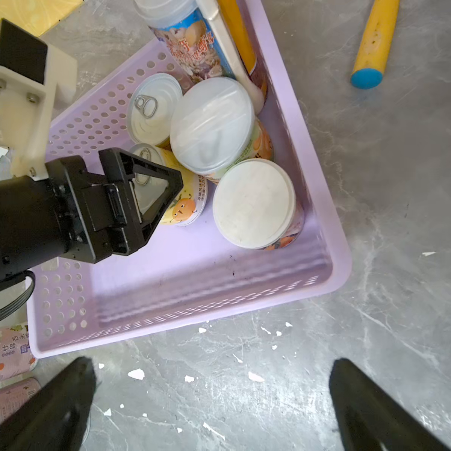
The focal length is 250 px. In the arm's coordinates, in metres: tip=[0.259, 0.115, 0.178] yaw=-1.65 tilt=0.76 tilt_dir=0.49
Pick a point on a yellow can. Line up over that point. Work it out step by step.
Yellow can: pixel (185, 208)
Spot straight below the gripper: (287, 308)
Error right in the picture: about -0.092 m
Error up in the picture: about 0.094 m
Picture right, in the arm's axes = (cos(yaw), sin(yaw)) = (cos(-1.65), sin(-1.65)) = (-0.079, -0.997)
Picture up, in the arm's axes = (-sin(yaw), cos(yaw)) = (0.997, -0.079)
Move = error right * picture right + error up * picture up = -0.092 * (-0.079, -0.997) + 0.094 * (0.997, -0.079) = (0.101, 0.084) m
Target = tip + move = (0.259, 0.115) + (0.101, 0.084) = (0.360, 0.199) m
Distance to move = sqrt(0.101^2 + 0.084^2) = 0.131 m
Lined up before the move (within 0.02 m)? 0.131 >= 0.02, so no
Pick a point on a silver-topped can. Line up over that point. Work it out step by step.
Silver-topped can: pixel (153, 108)
Spot straight below the gripper: (287, 308)
Error right in the picture: about -0.122 m
Error up in the picture: about 0.196 m
Picture right, in the arm's axes = (cos(yaw), sin(yaw)) = (cos(-1.65), sin(-1.65)) = (-0.079, -0.997)
Picture up, in the arm's axes = (-sin(yaw), cos(yaw)) = (0.997, -0.079)
Move = error right * picture right + error up * picture up = -0.122 * (-0.079, -0.997) + 0.196 * (0.997, -0.079) = (0.205, 0.106) m
Target = tip + move = (0.259, 0.115) + (0.205, 0.106) = (0.464, 0.221) m
Distance to move = sqrt(0.205^2 + 0.106^2) = 0.231 m
Lined up before the move (within 0.02 m)? 0.231 >= 0.02, so no
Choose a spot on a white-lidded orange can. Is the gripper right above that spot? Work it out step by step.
White-lidded orange can: pixel (212, 124)
Spot straight below the gripper: (287, 308)
Error right in the picture: about -0.039 m
Error up in the picture: about 0.145 m
Picture right, in the arm's axes = (cos(yaw), sin(yaw)) = (cos(-1.65), sin(-1.65)) = (-0.079, -0.997)
Picture up, in the arm's axes = (-sin(yaw), cos(yaw)) = (0.997, -0.079)
Move = error right * picture right + error up * picture up = -0.039 * (-0.079, -0.997) + 0.145 * (0.997, -0.079) = (0.148, 0.027) m
Target = tip + move = (0.259, 0.115) + (0.148, 0.027) = (0.407, 0.142) m
Distance to move = sqrt(0.148^2 + 0.027^2) = 0.150 m
Lined up (within 0.02 m)? 0.150 >= 0.02, so no
